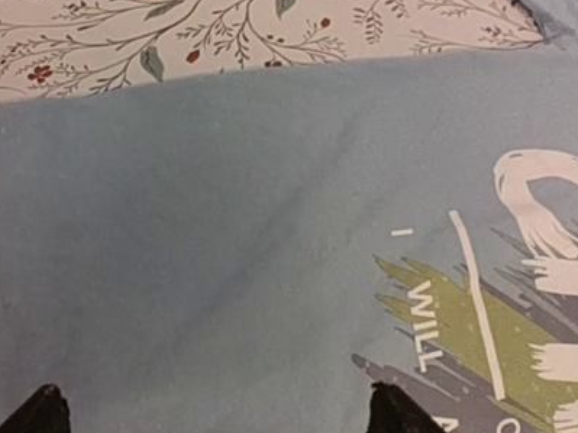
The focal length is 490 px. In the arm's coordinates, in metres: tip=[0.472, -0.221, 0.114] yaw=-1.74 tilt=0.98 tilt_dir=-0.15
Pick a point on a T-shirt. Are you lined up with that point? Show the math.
T-shirt: at (222, 239)
Where the gripper would land if lowered straight down: (227, 418)
Gap right in the image ≈ -0.003 m
Gap up in the image ≈ 0.083 m
Image right, in the arm's axes = (cos(yaw), sin(yaw)) = (cos(-1.74), sin(-1.74)) = (-0.168, -0.986)
Image up, in the arm's axes = (-sin(yaw), cos(yaw)) = (0.986, -0.168)
Move = gap right × image right + gap up × image up = -0.003 × (-0.168, -0.986) + 0.083 × (0.986, -0.168) = (0.082, -0.011) m
Target = tip + move = (0.472, -0.221) + (0.082, -0.011) = (0.554, -0.232) m
Length of the move = √(0.082² + (-0.011)²) = 0.083 m
Lined up (within 0.02 m)? 0.083 ≥ 0.02, so no
